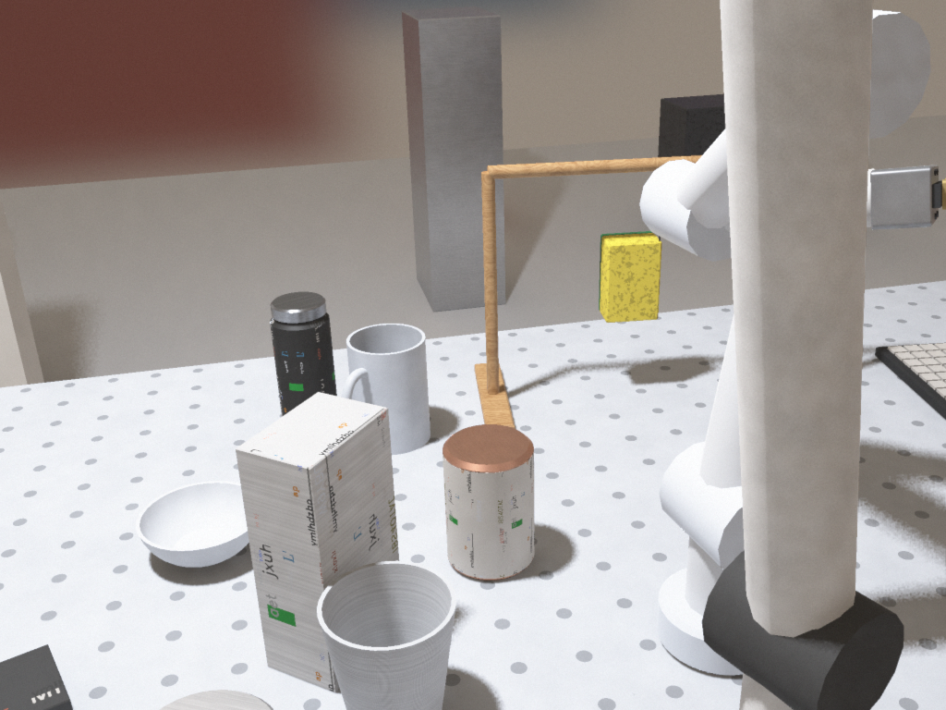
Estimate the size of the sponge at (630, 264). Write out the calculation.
Physical size ≈ 9.6 cm
Endpoints: (629, 320), (631, 232)
Size in pixels = sqrt((631 - 629)^2 + (320 - 232)^2) = 88 px
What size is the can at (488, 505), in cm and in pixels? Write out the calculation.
Physical size ≈ 12.6 cm
Endpoints: (487, 424), (489, 579)
Size in pixels = sqrt((489 - 487)^2 + (579 - 424)^2) = 155 px
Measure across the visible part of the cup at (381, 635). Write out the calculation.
Physical size ≈ 8.0 cm
Endpoints: (323, 635), (451, 635)
Size in pixels = 451 - 323 = 128 px
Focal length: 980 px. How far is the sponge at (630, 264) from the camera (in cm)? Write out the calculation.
Depth = focal length * physical size / size in pixels = 980 * 9.6 / 88 = 106.9 cm
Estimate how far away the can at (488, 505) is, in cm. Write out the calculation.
Depth = focal length * physical size / size in pixels = 980 * 12.6 / 155 = 79.7 cm
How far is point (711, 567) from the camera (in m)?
0.68
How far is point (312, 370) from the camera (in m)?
0.99
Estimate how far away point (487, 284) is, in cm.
103.2
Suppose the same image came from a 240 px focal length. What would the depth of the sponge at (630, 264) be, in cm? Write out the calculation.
Depth = focal length * physical size / size in pixels = 240 * 9.6 / 88 = 26.2 cm
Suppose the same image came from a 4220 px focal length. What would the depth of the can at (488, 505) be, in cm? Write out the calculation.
Depth = focal length * physical size / size in pixels = 4220 * 12.6 / 155 = 343.0 cm
